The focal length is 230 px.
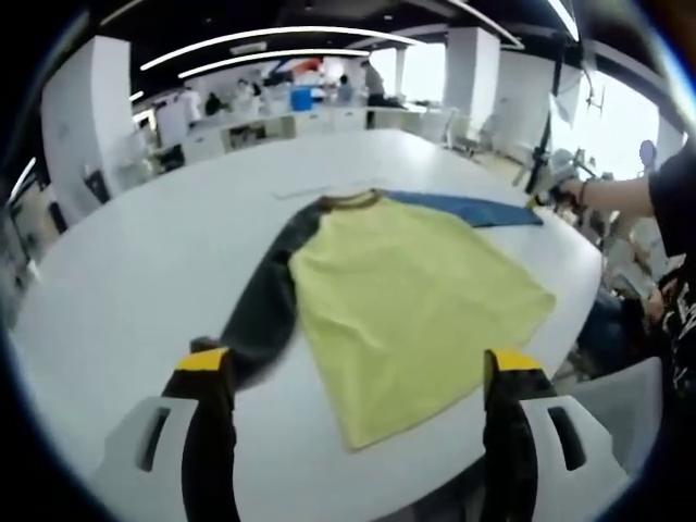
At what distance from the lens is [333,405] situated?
0.193 meters

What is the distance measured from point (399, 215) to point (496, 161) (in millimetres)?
4301

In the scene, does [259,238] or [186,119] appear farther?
[186,119]

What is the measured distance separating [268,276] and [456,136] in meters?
3.803

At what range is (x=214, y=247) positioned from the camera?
0.367 meters

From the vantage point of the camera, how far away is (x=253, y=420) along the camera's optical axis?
0.562 feet

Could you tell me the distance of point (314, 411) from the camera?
0.187m

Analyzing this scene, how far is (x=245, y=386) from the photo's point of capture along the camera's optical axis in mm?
198

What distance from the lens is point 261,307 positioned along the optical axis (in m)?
0.270

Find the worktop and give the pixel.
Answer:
(143, 261)

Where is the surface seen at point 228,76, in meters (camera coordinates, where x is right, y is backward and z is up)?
(-3.174, -3.757, 4.460)

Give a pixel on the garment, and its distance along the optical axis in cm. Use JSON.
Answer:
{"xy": [413, 295], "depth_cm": 29.6}

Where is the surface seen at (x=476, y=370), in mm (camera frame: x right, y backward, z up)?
(136, -214, -129)

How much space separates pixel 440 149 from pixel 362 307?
0.865m

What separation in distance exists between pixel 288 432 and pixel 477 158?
14.206 feet

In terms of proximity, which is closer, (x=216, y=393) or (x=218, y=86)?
(x=216, y=393)

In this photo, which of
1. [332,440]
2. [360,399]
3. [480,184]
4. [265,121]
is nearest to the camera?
[332,440]

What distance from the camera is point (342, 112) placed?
2.089m

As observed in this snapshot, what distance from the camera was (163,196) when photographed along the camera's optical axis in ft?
1.839
